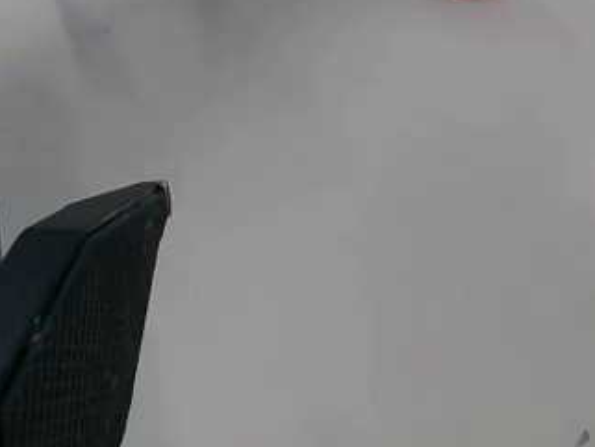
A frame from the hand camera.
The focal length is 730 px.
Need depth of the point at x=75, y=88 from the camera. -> roughly 393 mm
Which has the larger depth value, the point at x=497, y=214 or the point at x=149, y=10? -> the point at x=149, y=10
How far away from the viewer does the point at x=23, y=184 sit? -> roughly 349 mm
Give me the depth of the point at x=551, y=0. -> roughly 400 mm
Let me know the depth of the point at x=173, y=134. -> roughly 359 mm
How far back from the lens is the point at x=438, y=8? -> roughly 405 mm
